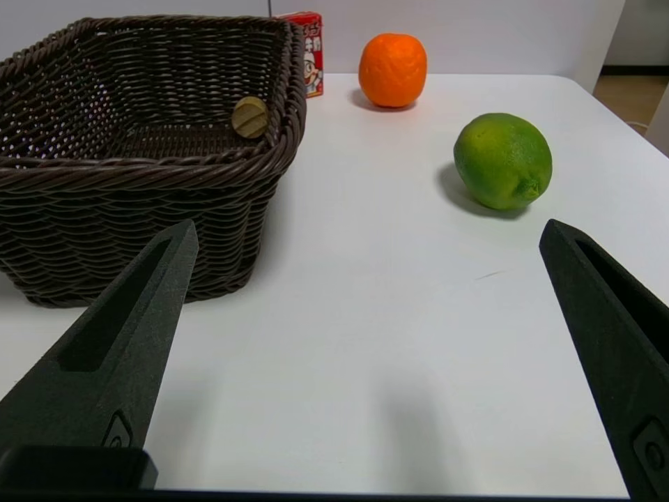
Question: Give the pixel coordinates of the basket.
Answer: <88, 175>

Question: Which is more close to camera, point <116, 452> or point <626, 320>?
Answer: Point <116, 452>.

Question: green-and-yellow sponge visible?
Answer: No.

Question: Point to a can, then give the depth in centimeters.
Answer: Not found.

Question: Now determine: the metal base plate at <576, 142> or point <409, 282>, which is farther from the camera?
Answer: Not visible.

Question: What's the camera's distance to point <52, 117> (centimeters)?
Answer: 35.0cm.

